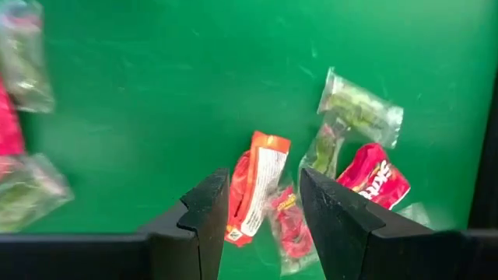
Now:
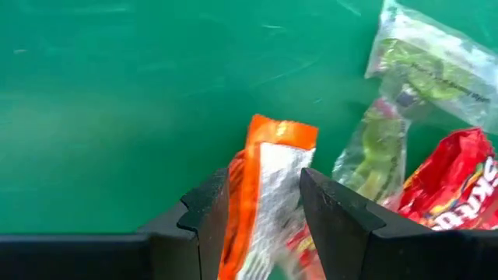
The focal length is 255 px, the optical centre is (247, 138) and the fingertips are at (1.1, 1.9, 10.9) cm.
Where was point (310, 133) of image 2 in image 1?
[286, 143]
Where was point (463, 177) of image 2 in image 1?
[369, 170]
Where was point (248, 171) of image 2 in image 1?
[251, 162]
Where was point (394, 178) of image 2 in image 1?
[330, 168]
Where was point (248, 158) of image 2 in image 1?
[251, 155]
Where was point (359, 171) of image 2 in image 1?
[313, 165]
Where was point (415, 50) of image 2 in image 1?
[343, 100]
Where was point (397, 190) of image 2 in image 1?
[332, 175]
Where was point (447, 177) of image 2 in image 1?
[361, 170]
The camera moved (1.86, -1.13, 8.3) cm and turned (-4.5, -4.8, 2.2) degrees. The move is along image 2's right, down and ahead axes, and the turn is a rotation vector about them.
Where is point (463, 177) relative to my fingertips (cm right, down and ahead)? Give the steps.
Same point in image 1: (369, 170)
Lens distortion: small
Without the rotation = (369, 170) rotated by (4.5, 4.8, -2.2) degrees = (396, 145)
Disparity in x = 396 - 463 = -67 px
Pixels from centre = 396 - 247 = 149 px
Depth = (focal length * move right - pixels from centre * move ahead) / disparity = (255 * 1.86 - 149 * 8.3) / (-67) = (474.3 - 1236.7) / (-67) = -762.4 / (-67) = 11.4 cm
Right of the camera ≈ 9.8 cm
Down from the camera ≈ 1.8 cm
Offset = (right, down, depth) - fingertips = (9.8, 1.8, 11.4) - (1.1, 1.9, 10.9) = (8.7, -0.1, 0.5) cm
If I closed now, would that point be between the fingertips? no
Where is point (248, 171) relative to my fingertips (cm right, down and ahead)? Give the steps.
Same point in image 1: (251, 162)
Lens distortion: small
Without the rotation = (251, 162) rotated by (4.5, 4.8, -2.2) degrees = (273, 141)
Disparity in y = 141 - 171 = -30 px
Pixels from centre = 141 - 138 = 3 px
Depth = (focal length * move down - pixels from centre * move ahead) / disparity = (255 * (-1.13) - 3 * 8.3) / (-30) = (-288.15 - 24.9) / (-30) = -313.05 / (-30) = 10.4 cm
Right of the camera = (x - centre x) * depth / focal length = (248 - 247) * 10.4 / 255 = 0.0 cm
Down from the camera = (y - centre y) * depth / focal length = (171 - 138) * 10.4 / 255 = 1.3 cm
Offset = (right, down, depth) - fingertips = (0.0, 1.3, 10.4) - (1.1, 1.9, 10.9) = (-1.1, -0.6, -0.5) cm
If I closed now, would that point be between the fingertips? yes
